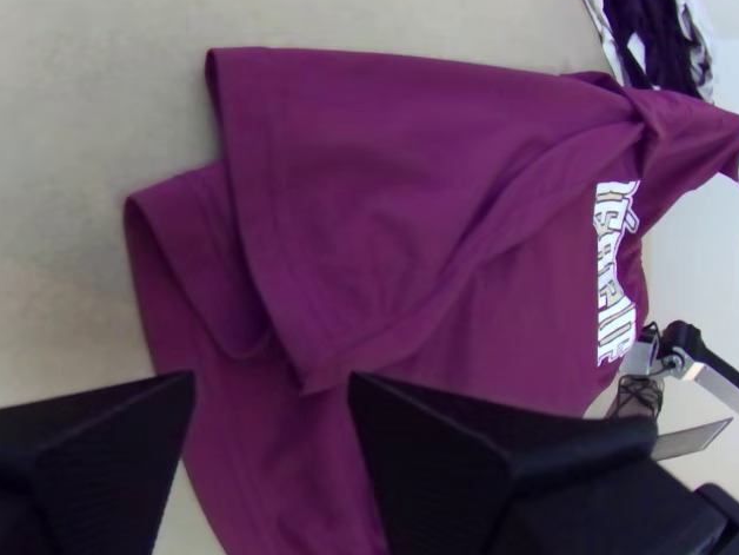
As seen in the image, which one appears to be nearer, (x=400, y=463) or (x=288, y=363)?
(x=400, y=463)

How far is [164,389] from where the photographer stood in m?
0.077

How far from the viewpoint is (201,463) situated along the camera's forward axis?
131 millimetres

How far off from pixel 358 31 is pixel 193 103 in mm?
91

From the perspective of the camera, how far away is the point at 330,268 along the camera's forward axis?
15.7cm

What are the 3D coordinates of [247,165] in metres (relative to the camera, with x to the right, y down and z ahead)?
(-0.040, -0.039, 0.130)

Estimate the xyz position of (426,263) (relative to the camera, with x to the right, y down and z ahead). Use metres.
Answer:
(0.027, -0.006, 0.188)

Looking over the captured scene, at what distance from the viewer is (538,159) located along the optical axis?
0.252m

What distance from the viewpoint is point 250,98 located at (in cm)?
12.6

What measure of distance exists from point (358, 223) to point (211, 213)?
0.061m

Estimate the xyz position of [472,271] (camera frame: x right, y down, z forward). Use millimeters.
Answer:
(55, -3, 211)

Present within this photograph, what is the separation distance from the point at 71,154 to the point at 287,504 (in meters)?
0.163

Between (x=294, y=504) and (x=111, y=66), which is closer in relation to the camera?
(x=111, y=66)

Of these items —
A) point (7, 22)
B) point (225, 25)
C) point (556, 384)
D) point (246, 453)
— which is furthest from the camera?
point (556, 384)

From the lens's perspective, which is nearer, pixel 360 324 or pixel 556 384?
pixel 360 324

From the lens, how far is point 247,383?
0.141m

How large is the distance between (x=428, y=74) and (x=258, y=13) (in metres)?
0.091

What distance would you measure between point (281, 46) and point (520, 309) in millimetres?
214

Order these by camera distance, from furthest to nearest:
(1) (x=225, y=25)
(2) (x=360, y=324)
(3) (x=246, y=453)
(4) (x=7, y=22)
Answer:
(2) (x=360, y=324) → (3) (x=246, y=453) → (1) (x=225, y=25) → (4) (x=7, y=22)

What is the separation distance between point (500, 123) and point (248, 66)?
6.37 inches

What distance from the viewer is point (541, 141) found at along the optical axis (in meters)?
0.257

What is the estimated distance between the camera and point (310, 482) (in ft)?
0.534

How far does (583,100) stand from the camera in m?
0.295
